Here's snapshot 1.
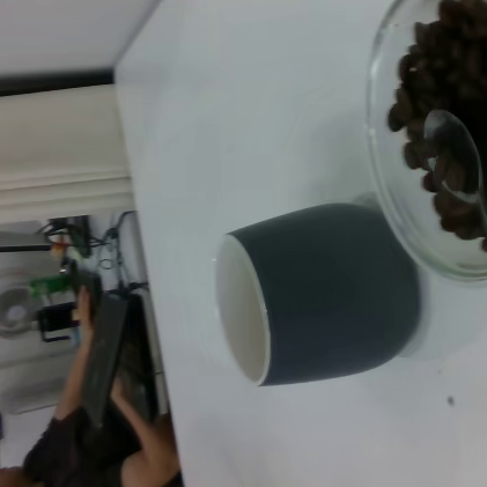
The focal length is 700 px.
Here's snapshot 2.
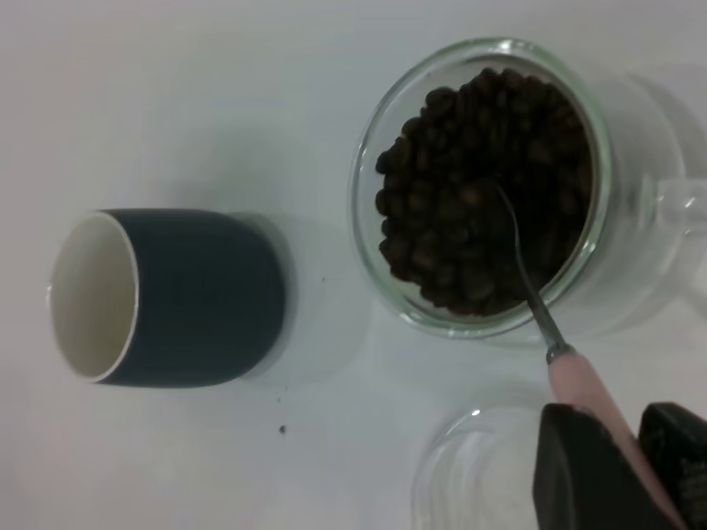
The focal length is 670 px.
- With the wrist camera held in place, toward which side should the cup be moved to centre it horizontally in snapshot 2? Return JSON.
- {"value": "right"}
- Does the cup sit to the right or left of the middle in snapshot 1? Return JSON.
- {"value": "right"}
